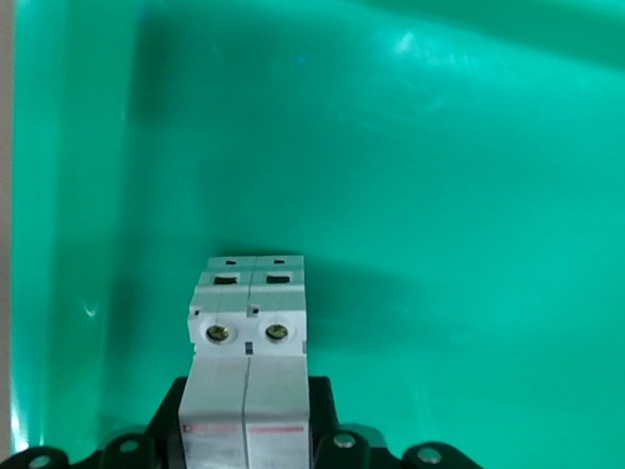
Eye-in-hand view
Q1. Identify the one closer to the camera: the spot at (275, 322) or the tray floor at (442, 198).
A. the tray floor at (442, 198) B. the spot at (275, 322)
A1. B

Q2. Camera distance of the spot at (211, 207)?
A. 817 mm B. 177 mm C. 380 mm D. 82 mm
A2. B

Q3. Let me know the depth of the spot at (583, 307).
A. 292 mm B. 192 mm
A3. B

Q4. How far is the spot at (336, 424) from me, looking through this camera?
A. 129 mm B. 253 mm C. 497 mm D. 977 mm
A4. A

